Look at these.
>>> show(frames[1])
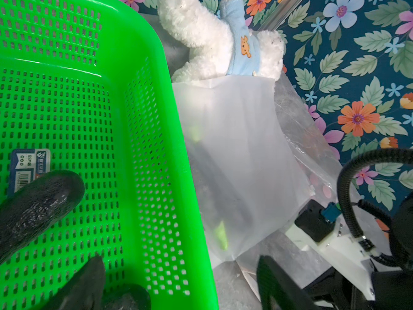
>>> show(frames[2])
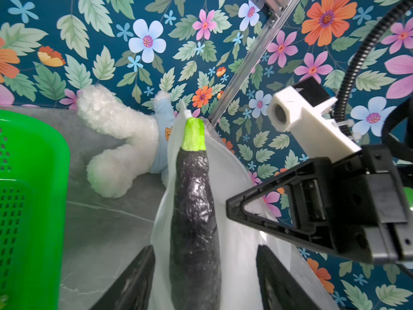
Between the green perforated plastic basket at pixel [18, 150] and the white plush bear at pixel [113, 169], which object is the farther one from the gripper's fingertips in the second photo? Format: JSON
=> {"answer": "green perforated plastic basket"}
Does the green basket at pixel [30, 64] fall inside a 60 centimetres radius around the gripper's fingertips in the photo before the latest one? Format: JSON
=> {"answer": true}
